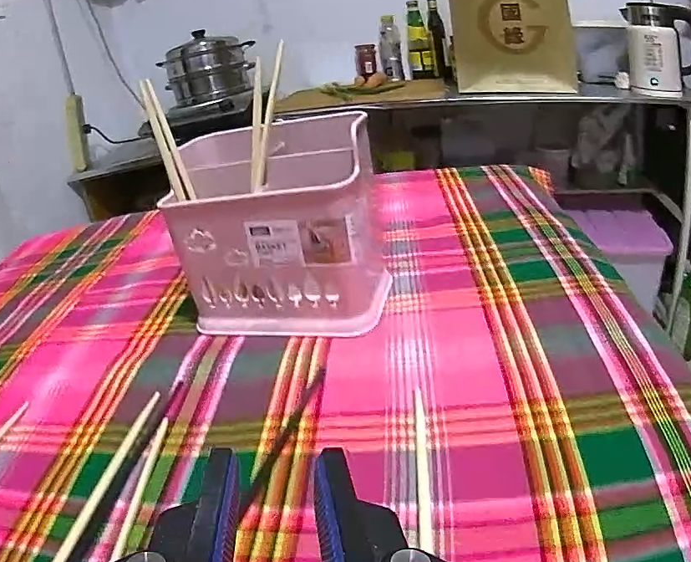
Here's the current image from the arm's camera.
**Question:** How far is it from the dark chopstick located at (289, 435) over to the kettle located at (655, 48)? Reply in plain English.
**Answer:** The dark chopstick located at (289, 435) and the kettle located at (655, 48) are 49.3 inches apart.

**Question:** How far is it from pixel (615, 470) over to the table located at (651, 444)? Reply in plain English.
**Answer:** Pixel (615, 470) and the table located at (651, 444) are 1.2 inches apart.

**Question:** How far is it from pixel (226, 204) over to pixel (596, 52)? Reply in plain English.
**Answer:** Pixel (226, 204) and pixel (596, 52) are 53.1 inches apart.

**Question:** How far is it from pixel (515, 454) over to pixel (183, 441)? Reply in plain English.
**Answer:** Pixel (515, 454) and pixel (183, 441) are 7.4 inches apart.

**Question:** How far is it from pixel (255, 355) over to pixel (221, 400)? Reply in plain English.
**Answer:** Pixel (255, 355) and pixel (221, 400) are 1.9 inches apart.

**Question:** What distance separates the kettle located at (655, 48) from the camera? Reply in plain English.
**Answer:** The range from the camera to the kettle located at (655, 48) is 38.8 inches.

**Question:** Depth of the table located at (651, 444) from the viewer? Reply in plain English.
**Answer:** The table located at (651, 444) lies at roughly 8.9 inches from the camera.

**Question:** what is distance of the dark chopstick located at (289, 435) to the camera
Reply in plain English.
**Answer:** From the lens, the dark chopstick located at (289, 435) is about 10.9 inches away.

